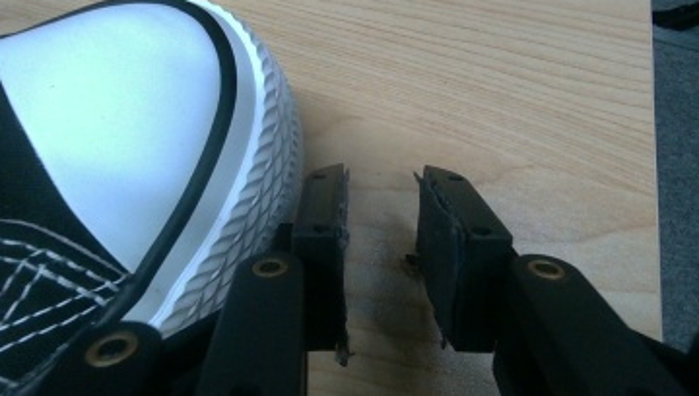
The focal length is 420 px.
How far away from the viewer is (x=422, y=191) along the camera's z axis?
96mm

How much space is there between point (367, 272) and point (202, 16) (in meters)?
0.072

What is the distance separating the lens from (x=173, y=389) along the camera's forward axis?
2.27 inches

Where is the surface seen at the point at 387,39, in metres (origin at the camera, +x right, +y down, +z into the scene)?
(0.014, -0.057, 0.149)

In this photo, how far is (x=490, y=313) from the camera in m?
0.078

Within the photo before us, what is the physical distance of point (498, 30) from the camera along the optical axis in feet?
0.503

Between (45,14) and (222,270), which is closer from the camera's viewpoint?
(222,270)

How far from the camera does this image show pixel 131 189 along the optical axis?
7.0cm

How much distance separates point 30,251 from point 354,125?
0.297ft

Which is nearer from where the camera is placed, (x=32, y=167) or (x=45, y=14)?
(x=32, y=167)

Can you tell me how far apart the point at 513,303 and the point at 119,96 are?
7.7 cm

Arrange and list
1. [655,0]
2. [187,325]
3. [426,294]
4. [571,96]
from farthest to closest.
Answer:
[655,0], [571,96], [426,294], [187,325]

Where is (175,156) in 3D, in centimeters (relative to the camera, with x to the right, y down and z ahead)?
(-3.1, -0.7, 7.4)

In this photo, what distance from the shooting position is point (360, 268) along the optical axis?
0.363 ft

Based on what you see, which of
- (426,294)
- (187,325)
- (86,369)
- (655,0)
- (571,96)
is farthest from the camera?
(655,0)

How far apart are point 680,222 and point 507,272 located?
91.5 cm

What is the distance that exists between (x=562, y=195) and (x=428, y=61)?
2.44 inches

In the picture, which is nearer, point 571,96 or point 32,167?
point 32,167

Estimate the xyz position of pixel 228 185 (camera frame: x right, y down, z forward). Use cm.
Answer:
(-2.2, -0.2, 7.7)

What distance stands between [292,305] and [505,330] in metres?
0.038

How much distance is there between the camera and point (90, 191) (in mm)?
68

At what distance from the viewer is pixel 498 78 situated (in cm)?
14.2

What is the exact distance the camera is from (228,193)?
7.7cm
